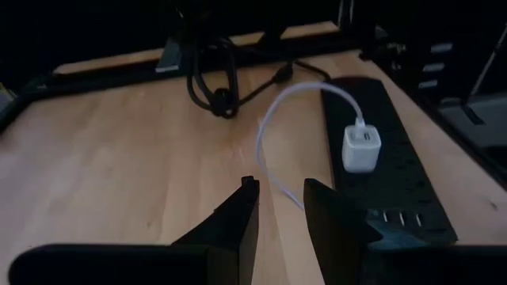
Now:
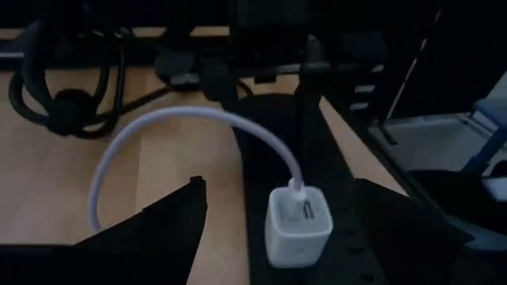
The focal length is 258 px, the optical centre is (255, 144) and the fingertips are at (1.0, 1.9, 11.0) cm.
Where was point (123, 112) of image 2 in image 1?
[242, 102]
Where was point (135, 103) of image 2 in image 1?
[250, 95]
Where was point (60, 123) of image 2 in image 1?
[219, 108]
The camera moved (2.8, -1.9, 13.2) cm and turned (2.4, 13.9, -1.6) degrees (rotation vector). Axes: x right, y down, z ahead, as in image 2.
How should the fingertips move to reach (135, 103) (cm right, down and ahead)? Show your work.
Same point in image 1: (250, 95)
Lens distortion: small
Corrected for the turn = (250, 95) rotated by (-2.4, -13.9, 1.6) degrees = (187, 104)
Shift in x = 187 - 135 = 52 px
Pixels from centre = 187 - 255 = -68 px
Depth = (focal length * move right - pixels from centre * move ahead) / shift = (258 * 2.8 - (-68) * 13.2) / 52 = (722.4 - (-897.6)) / 52 = 1620 / 52 = 31.2 cm
Right of the camera = (x - centre x) * depth / focal length = (135 - 255) * 31.2 / 258 = -14.5 cm
Down from the camera = (y - centre y) * depth / focal length = (103 - 144) * 31.2 / 258 = -5.0 cm
From the fingertips = (right, down, depth) - fingertips = (-14.5, -5.0, 31.2) - (1.0, 1.9, 11.0) = (-15.5, -6.9, 20.2) cm
Between the fingers? no
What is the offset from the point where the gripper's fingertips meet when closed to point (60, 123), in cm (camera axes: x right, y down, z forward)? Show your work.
Same point in image 1: (219, 108)
Lens distortion: small
Corrected for the turn = (219, 108) rotated by (-2.4, -13.9, 1.6) degrees = (153, 115)
Shift in x = 153 - 60 = 93 px
Pixels from centre = 153 - 255 = -102 px
Depth = (focal length * move right - pixels from centre * move ahead) / shift = (258 * 2.8 - (-102) * 13.2) / 93 = (722.4 - (-1346.4)) / 93 = 2068.8 / 93 = 22.2 cm
Right of the camera ≈ -17.0 cm
Down from the camera ≈ -1.9 cm
From the fingertips = (right, down, depth) - fingertips = (-17.0, -1.9, 22.2) - (1.0, 1.9, 11.0) = (-18.0, -3.8, 11.2) cm
Between the fingers? no
